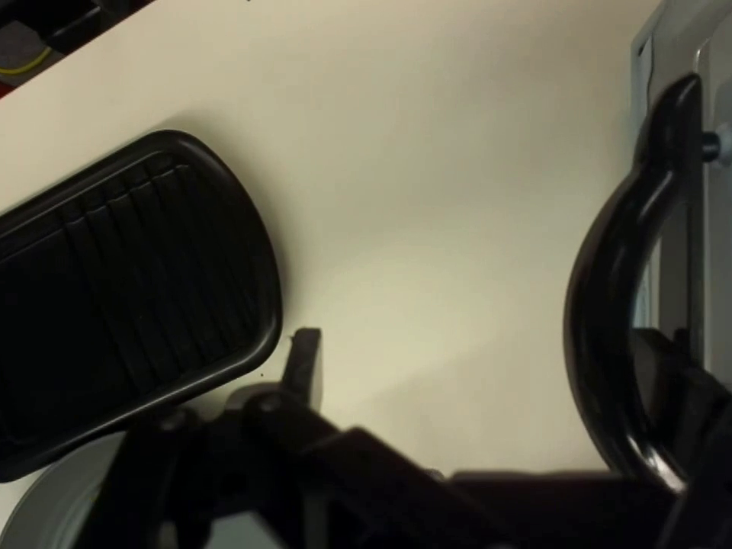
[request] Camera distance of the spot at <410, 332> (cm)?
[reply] Around 34 centimetres.
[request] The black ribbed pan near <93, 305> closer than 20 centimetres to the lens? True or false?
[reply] false
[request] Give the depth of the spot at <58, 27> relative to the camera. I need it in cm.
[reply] About 38 centimetres from the camera.
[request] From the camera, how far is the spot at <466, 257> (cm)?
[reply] Around 33 centimetres.
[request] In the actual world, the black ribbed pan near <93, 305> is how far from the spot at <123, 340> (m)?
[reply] About 0.03 metres, straight-line.
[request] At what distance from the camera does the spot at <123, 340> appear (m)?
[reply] Somewhere near 0.37 metres.
